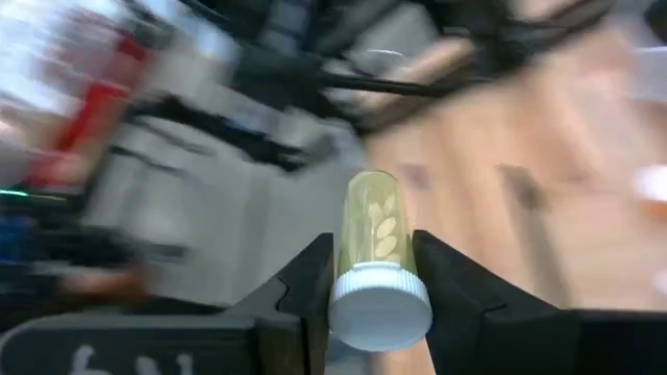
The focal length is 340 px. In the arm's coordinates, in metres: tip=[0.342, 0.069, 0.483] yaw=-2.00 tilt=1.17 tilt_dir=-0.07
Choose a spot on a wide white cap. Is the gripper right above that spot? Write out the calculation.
Wide white cap: pixel (380, 316)
Going straight down, the gripper lands at: (369, 247)
Error right in the image ≈ 0.009 m
Error up in the image ≈ -0.027 m
Image right, in the arm's axes = (cos(yaw), sin(yaw)) = (cos(-2.00), sin(-2.00)) = (-0.416, -0.909)
Image up, in the arm's axes = (-sin(yaw), cos(yaw)) = (0.909, -0.416)
Move = error right × image right + error up × image up = 0.009 × (-0.416, -0.909) + (-0.027) × (0.909, -0.416) = (-0.028, 0.003) m
Target = tip + move = (0.342, 0.069) + (-0.028, 0.003) = (0.314, 0.072) m
Distance to move = √((-0.028)² + 0.003²) = 0.028 m
Lined up (within 0.02 m)? 0.028 ≥ 0.02, so no
